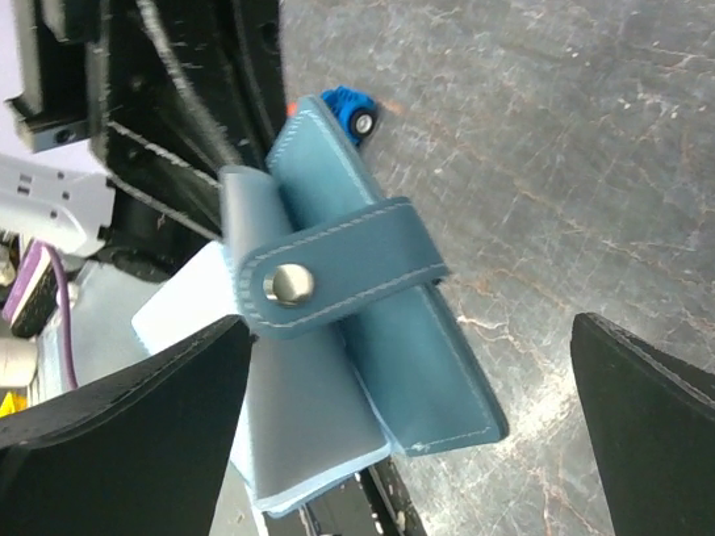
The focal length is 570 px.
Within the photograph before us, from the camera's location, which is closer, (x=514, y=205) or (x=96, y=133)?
(x=96, y=133)

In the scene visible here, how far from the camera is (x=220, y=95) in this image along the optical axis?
17.0 cm

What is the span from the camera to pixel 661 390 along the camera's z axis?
9.2 centimetres

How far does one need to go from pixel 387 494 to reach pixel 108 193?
345 mm

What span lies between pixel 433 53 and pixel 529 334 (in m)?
0.263

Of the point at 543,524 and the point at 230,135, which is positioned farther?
the point at 543,524

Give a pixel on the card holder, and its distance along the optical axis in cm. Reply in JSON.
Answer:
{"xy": [387, 338], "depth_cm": 15.0}

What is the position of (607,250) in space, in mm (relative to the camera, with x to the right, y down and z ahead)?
(154, -11, 335)

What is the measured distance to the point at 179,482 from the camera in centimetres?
11.0

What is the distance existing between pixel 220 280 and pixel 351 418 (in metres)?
0.073

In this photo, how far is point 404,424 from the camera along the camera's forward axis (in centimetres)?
15.5

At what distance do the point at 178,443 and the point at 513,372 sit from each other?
0.957 ft

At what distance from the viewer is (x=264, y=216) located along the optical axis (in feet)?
0.510

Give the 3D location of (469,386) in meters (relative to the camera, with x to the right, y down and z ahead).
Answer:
(0.027, 0.028, 0.133)

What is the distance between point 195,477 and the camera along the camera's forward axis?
0.385 ft

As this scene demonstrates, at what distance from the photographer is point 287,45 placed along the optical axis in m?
0.656

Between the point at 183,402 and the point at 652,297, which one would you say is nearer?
the point at 183,402

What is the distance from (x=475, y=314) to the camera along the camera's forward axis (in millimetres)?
395
